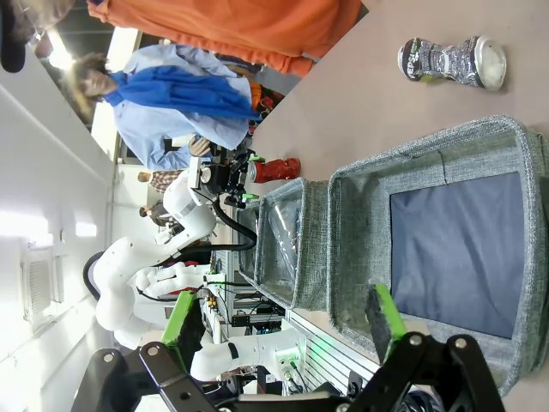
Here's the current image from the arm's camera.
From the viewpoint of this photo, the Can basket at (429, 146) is 0.3 m away.
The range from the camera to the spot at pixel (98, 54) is 1.2 m.
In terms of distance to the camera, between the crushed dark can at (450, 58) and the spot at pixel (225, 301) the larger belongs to the spot at pixel (225, 301).
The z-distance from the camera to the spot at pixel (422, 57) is 0.3 m.
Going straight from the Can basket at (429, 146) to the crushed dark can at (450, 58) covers 0.1 m.
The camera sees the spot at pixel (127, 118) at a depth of 1.2 m.
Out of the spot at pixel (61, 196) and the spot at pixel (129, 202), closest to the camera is the spot at pixel (61, 196).
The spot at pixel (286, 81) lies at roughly 2.7 m from the camera.
